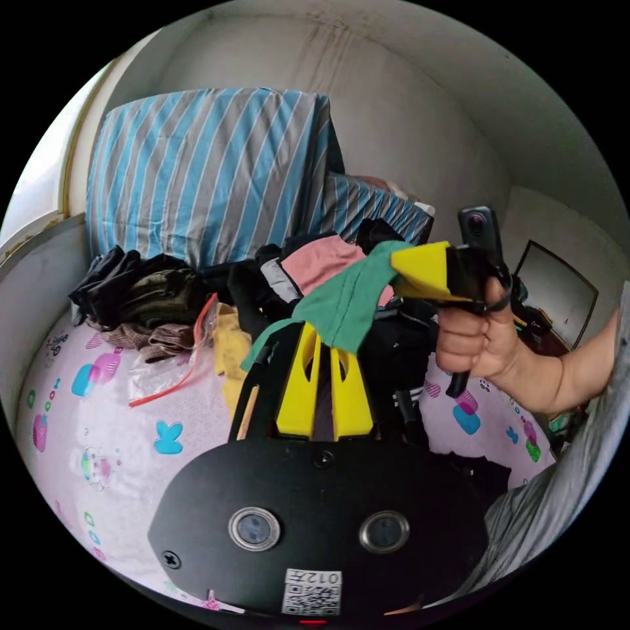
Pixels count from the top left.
| farther target (the spot at pixel 189,238, the spot at pixel 169,300) | the spot at pixel 189,238 |
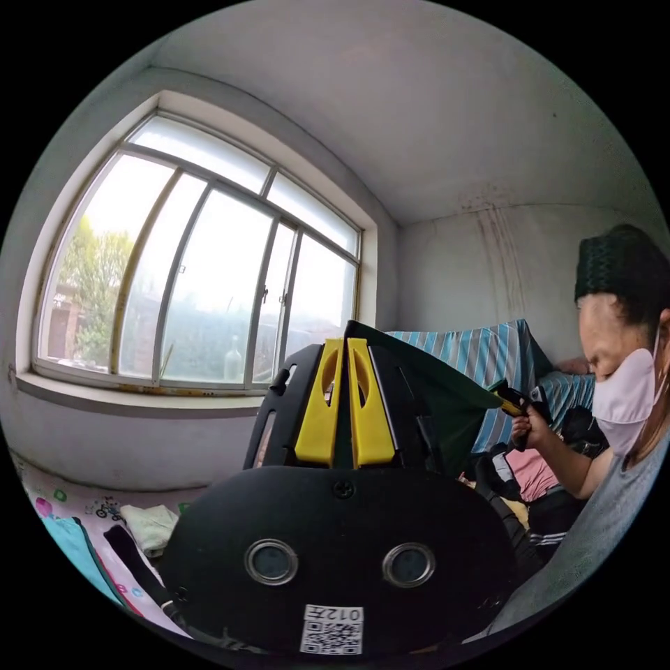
| farther target (the spot at pixel 276,195, the spot at pixel 238,421) | the spot at pixel 276,195 |
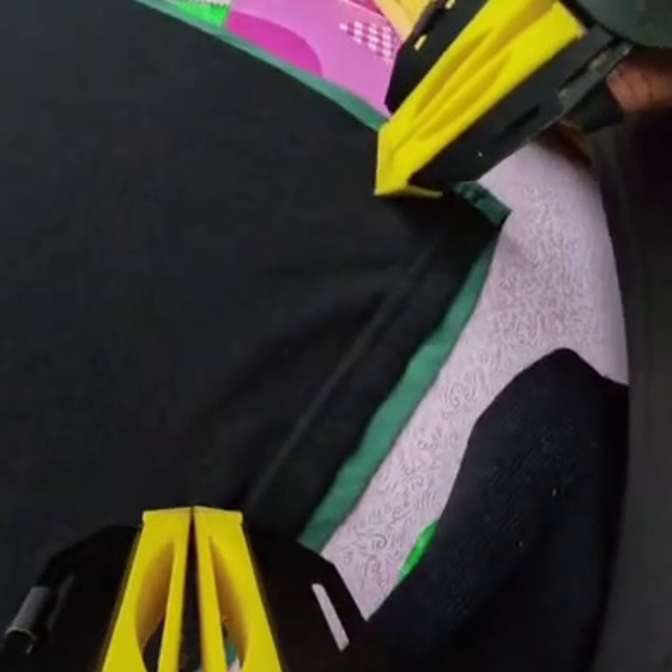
| farther target (the spot at pixel 188,185, the spot at pixel 370,146) | the spot at pixel 370,146 |
